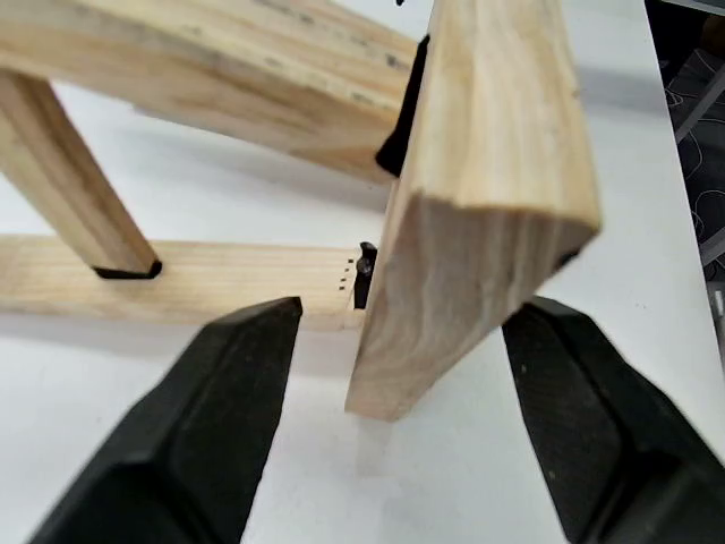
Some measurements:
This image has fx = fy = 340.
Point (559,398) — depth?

2.6 inches

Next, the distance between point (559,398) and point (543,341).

0.4 inches

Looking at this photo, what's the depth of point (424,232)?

2.2 inches

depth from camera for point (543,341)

2.8 inches

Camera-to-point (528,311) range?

3.0 inches

